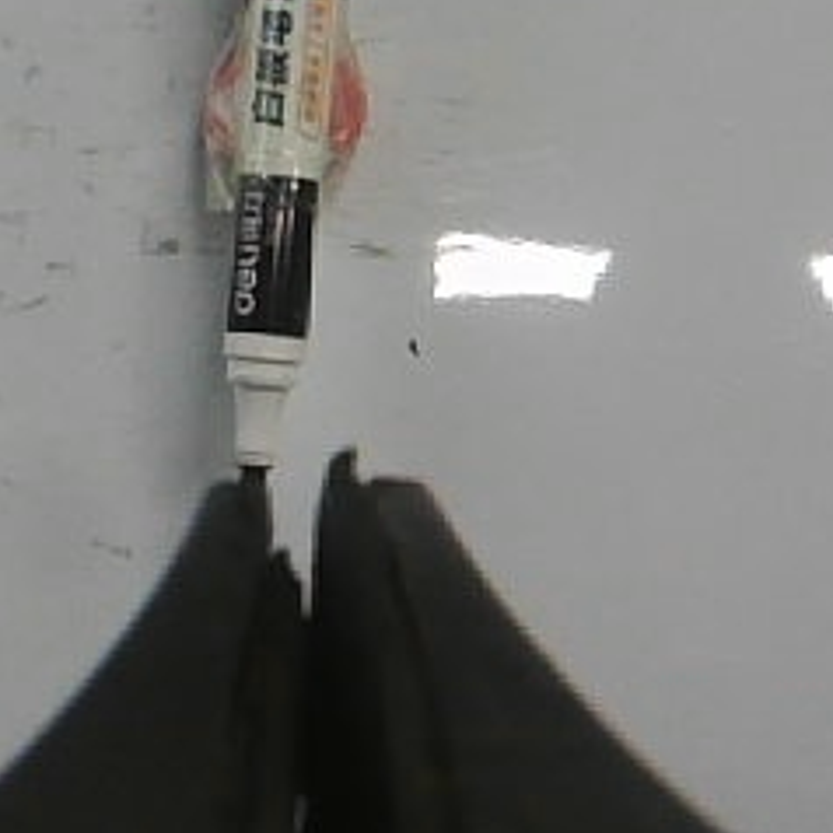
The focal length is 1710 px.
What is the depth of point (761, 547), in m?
0.333
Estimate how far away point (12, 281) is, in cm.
32.8
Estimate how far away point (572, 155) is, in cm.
33.5
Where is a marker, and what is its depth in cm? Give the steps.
Position in the image: (288, 99)
Endpoints: (211, 99), (362, 103)
Span in the image = sqrt((362 - 211)**2 + (103 - 99)**2) = 151 px
Real span ~ 2.8 cm
Depth = focal length * real span / span in the image = 1710 * 2.8 / 151 = 31.7 cm
